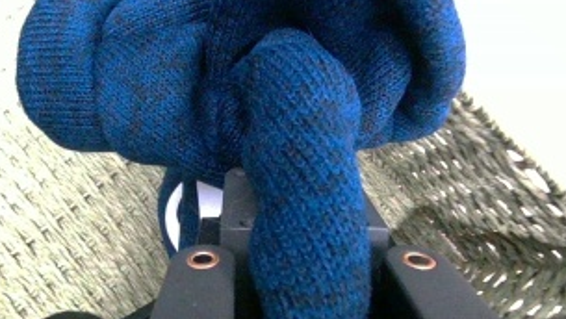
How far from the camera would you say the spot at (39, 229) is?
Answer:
Depth: 0.227 m.
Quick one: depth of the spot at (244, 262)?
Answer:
I'd estimate 0.080 m.
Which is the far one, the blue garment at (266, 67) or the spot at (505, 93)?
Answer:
the spot at (505, 93)
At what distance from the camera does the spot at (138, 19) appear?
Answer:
0.097 m or so.
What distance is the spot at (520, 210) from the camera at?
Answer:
Roughly 0.181 m.
